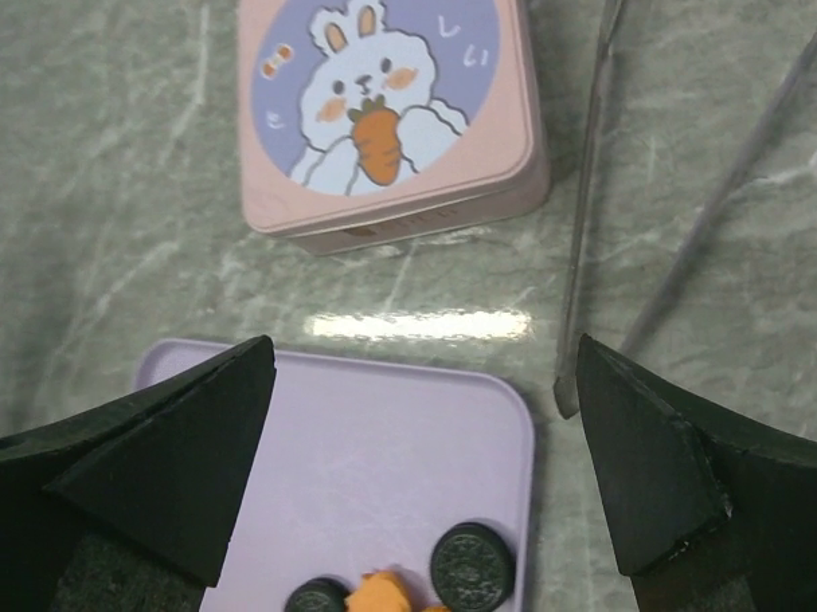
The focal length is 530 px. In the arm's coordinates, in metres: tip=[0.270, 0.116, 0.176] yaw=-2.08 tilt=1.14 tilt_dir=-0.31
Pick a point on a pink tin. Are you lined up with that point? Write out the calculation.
Pink tin: at (390, 109)
Spot straight below the gripper: (549, 380)
Offset right in the image ≈ -0.070 m
Offset up in the image ≈ 0.150 m
Image right, in the arm's axes = (cos(yaw), sin(yaw)) = (cos(-2.08), sin(-2.08)) = (-0.487, -0.873)
Image up, in the arm's axes = (-sin(yaw), cos(yaw)) = (0.873, -0.487)
Move = offset right × image right + offset up × image up = -0.070 × (-0.487, -0.873) + 0.150 × (0.873, -0.487) = (0.165, -0.012) m
Goal = tip + move = (0.270, 0.116) + (0.165, -0.012) = (0.435, 0.104) m
Length of the move = √(0.165² + (-0.012)²) = 0.165 m
Lined up (within 0.02 m)? 0.165 ≥ 0.02, so no
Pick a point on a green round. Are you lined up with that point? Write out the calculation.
Green round: at (473, 565)
Spot straight below the gripper: (549, 380)
Offset right in the image ≈ -0.041 m
Offset up in the image ≈ -0.097 m
Image right, in the arm's axes = (cos(yaw), sin(yaw)) = (cos(-2.08), sin(-2.08)) = (-0.487, -0.873)
Image up, in the arm's axes = (-sin(yaw), cos(yaw)) = (0.873, -0.487)
Move = offset right × image right + offset up × image up = -0.041 × (-0.487, -0.873) + (-0.097) × (0.873, -0.487) = (-0.065, 0.083) m
Goal = tip + move = (0.270, 0.116) + (-0.065, 0.083) = (0.205, 0.199) m
Length of the move = √((-0.065)² + 0.083²) = 0.105 m
Lined up (within 0.02 m)? 0.105 ≥ 0.02, so no
